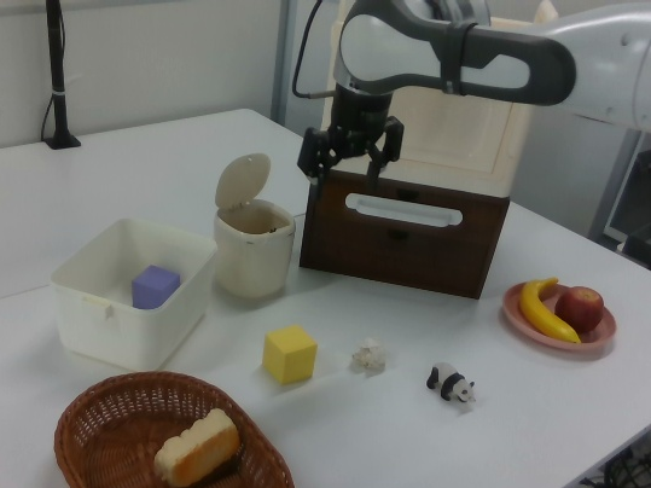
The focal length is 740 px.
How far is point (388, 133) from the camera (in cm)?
101.3
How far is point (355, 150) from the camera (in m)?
0.999
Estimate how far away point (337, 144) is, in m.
0.979
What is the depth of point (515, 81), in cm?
67.1
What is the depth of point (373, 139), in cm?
99.9
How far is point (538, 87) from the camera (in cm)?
66.0
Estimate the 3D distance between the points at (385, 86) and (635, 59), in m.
0.240
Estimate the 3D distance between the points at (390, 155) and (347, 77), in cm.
16.4
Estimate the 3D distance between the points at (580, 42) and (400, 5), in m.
0.187
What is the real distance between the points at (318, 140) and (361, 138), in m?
0.069
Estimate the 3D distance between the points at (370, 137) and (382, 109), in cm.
5.9
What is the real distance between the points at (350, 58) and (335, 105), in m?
0.184
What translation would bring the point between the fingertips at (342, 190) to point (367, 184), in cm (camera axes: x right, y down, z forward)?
3.8, -1.1, 1.5
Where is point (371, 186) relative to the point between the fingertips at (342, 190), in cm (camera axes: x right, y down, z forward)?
4.3, -0.6, 0.7
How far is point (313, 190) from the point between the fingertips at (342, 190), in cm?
5.5
